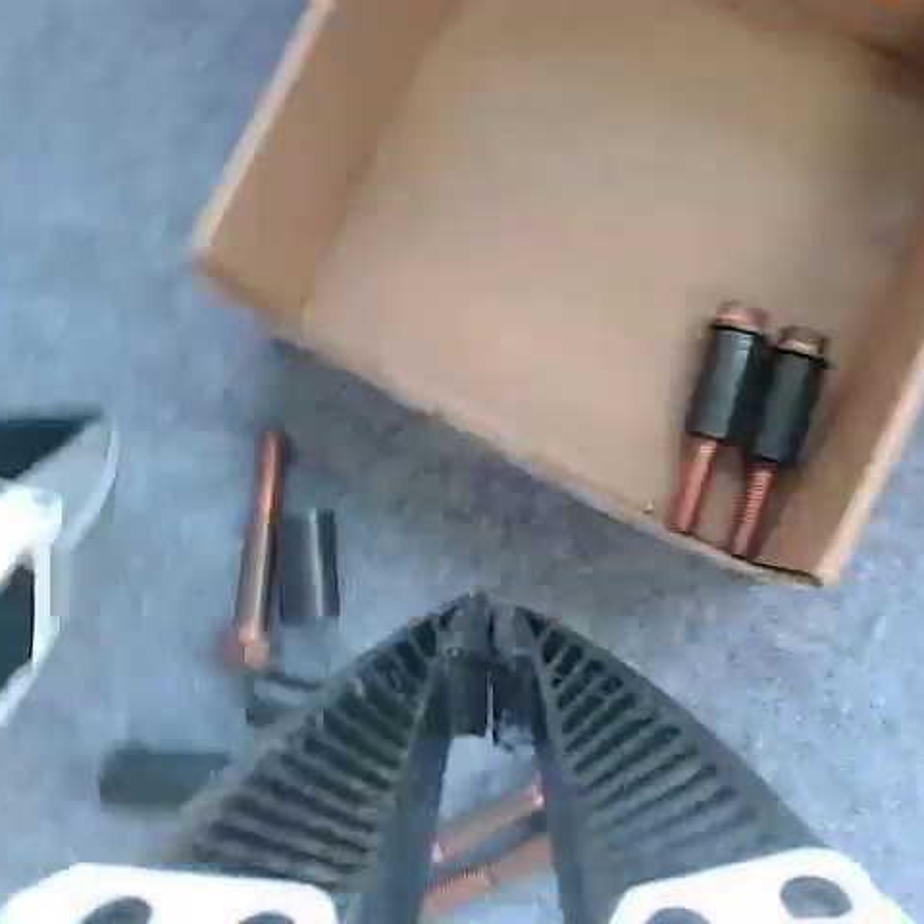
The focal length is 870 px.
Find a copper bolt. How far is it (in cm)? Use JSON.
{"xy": [243, 643], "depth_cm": 27.9}
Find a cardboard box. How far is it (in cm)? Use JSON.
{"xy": [497, 203], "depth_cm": 29.7}
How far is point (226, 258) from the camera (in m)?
0.232
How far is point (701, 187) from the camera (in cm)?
29.5
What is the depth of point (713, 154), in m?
0.296
